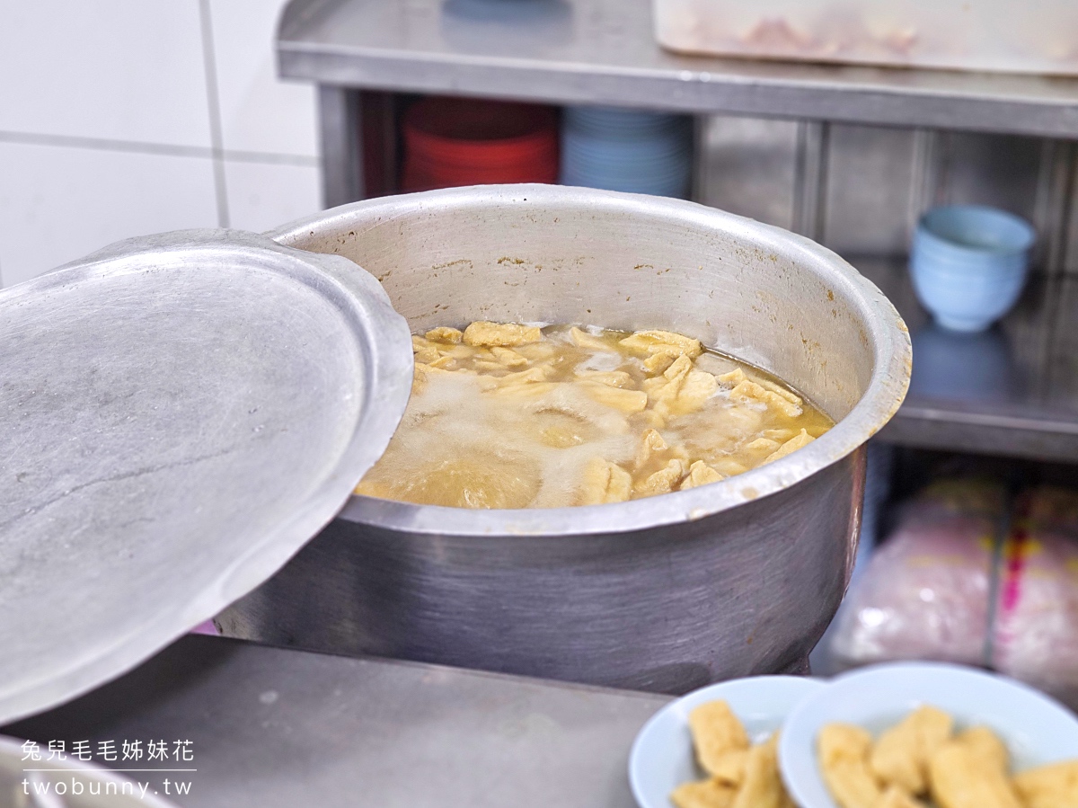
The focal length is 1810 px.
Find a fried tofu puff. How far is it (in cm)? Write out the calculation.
Position in the image: (910, 749)
Edges: (885, 782), (940, 710)
Size in the image = sqrt((940 - 885)^2 + (782 - 710)^2) = 91 px
Actual size: about 4.6 cm
Depth = focal length * actual size / size in the image = 1810 * 4.6 / 91 = 91.5 cm
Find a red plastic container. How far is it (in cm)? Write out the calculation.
Position in the image: (478, 144)
Edges: (404, 146), (557, 140)
Size in the image = sqrt((557 - 404)^2 + (146 - 140)^2) = 153 px
Actual size: about 16.8 cm
Depth = focal length * actual size / size in the image = 1810 * 16.8 / 153 = 198.7 cm
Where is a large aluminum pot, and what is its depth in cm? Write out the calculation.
Position in the image: (624, 553)
Edges: (231, 634), (883, 299)
Size in the image = sqrt((883 - 231)^2 + (634 - 299)^2) = 733 px
Actual size: about 43.9 cm
Depth = focal length * actual size / size in the image = 1810 * 43.9 / 733 = 108.4 cm
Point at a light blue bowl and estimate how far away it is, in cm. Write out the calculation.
Position in the image: (969, 264)
Edges: (943, 326), (994, 208)
Size in the image = sqrt((994 - 943)^2 + (326 - 208)^2) = 129 px
Actual size: about 13.1 cm
Depth = focal length * actual size / size in the image = 1810 * 13.1 / 129 = 183.8 cm
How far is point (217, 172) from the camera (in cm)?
214.2
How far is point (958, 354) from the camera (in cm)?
186.4
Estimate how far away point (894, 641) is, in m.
1.945
